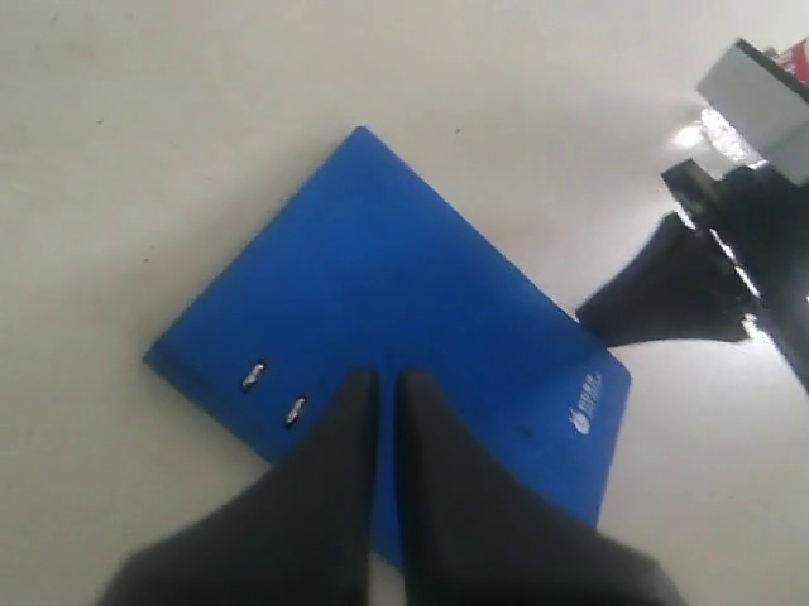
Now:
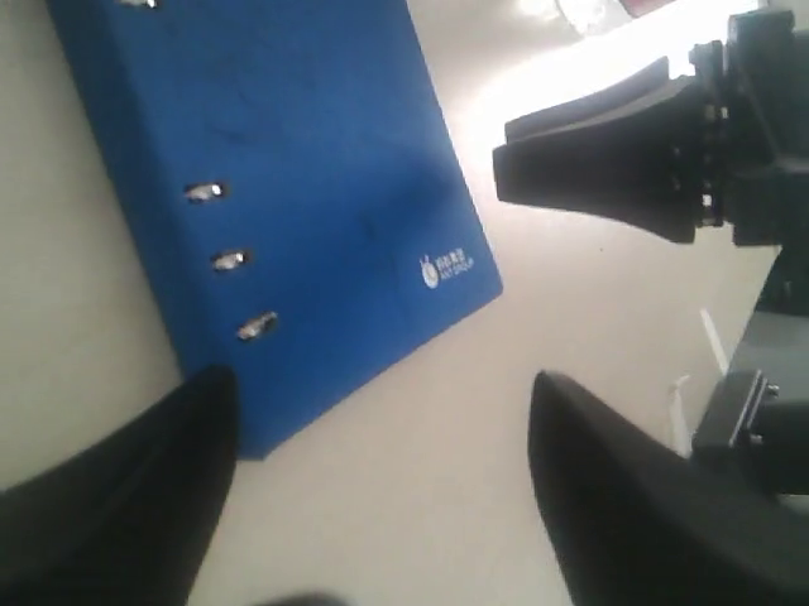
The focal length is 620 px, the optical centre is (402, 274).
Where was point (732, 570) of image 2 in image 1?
on the gripper
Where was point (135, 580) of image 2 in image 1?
on the gripper
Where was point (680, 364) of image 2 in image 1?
out of view
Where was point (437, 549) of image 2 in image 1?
hidden
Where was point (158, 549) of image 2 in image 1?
on the gripper
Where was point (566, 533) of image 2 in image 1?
on the gripper
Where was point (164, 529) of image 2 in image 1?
on the gripper
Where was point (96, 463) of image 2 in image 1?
on the gripper
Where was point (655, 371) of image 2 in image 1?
out of view
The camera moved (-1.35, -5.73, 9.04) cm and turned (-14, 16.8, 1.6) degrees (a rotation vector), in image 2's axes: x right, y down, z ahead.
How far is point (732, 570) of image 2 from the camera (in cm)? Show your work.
Match in image 1: it moves with the camera, so can't triangulate
Depth ≈ 5.8 cm
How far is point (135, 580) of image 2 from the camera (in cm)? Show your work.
Match in image 1: it moves with the camera, so can't triangulate
Depth ≈ 7.4 cm
